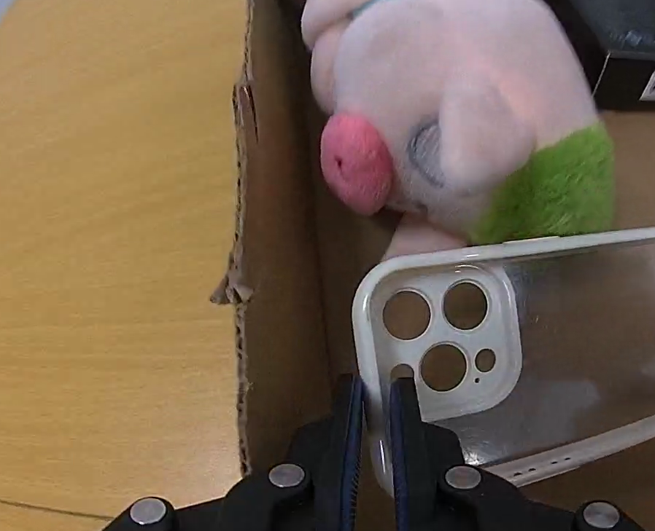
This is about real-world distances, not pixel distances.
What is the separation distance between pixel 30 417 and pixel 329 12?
0.790 feet

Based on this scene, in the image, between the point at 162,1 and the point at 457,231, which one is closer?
the point at 457,231

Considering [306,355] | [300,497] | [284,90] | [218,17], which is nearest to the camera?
[300,497]

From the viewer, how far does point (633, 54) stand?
15.4 cm

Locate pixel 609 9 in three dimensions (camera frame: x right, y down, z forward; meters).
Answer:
(0.139, -0.132, 0.168)

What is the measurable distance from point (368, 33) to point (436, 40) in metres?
0.02

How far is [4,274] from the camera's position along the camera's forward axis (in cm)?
24.1

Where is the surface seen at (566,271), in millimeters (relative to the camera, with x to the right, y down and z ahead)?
(72, 2, 122)

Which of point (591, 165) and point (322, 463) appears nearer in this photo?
point (322, 463)

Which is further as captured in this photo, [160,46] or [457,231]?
[160,46]

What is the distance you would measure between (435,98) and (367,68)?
2.5 cm

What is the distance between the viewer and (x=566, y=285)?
12.4 centimetres

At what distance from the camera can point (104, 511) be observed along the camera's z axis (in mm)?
167

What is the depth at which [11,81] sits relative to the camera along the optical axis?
0.36m

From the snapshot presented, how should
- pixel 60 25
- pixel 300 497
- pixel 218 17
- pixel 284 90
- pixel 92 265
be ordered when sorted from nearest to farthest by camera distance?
1. pixel 300 497
2. pixel 284 90
3. pixel 92 265
4. pixel 218 17
5. pixel 60 25

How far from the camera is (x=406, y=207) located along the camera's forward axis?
15.4cm

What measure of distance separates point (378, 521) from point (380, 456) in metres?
0.05

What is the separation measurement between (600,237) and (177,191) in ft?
0.65

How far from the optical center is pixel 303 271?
15.9 cm

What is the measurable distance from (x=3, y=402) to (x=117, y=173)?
0.501 ft

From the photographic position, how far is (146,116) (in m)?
0.26

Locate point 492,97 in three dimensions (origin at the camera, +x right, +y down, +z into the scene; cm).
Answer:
(4.3, -4.6, 10.9)

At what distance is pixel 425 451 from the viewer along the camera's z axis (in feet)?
0.28
